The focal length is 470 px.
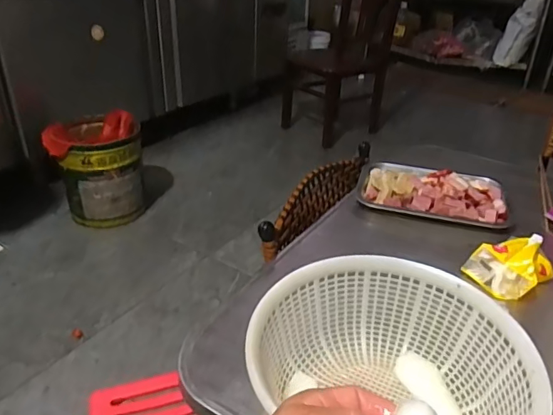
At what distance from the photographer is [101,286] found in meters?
1.420

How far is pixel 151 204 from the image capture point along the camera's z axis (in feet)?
6.069

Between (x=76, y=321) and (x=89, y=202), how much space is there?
1.512ft

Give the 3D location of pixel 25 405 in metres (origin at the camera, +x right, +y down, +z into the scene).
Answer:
(-0.562, 0.444, 1.077)

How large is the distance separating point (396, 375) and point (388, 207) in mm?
341

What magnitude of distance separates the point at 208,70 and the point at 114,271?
147.9 cm

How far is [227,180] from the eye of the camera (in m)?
2.078

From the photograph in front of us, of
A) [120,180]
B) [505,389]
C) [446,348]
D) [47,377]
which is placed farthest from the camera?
[120,180]

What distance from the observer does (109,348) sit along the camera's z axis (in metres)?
1.235

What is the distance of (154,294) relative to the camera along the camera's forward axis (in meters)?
1.384

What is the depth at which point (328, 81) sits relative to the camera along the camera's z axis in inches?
87.11

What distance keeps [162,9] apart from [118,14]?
19.1 cm

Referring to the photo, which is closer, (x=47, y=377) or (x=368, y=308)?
(x=368, y=308)

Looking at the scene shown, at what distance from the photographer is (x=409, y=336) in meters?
0.507

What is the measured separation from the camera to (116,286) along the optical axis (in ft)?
4.645

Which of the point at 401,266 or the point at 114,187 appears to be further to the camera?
the point at 114,187

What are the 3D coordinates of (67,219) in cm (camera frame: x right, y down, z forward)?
(-76.9, 4.5, 176.5)

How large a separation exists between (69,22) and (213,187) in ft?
2.956

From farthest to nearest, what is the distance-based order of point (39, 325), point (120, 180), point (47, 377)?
1. point (120, 180)
2. point (39, 325)
3. point (47, 377)

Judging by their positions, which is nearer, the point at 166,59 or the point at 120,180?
the point at 120,180

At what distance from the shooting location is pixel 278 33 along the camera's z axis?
2624 mm

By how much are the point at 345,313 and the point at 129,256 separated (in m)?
1.203

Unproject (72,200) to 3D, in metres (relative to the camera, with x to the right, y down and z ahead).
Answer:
(-0.712, -0.023, 1.668)
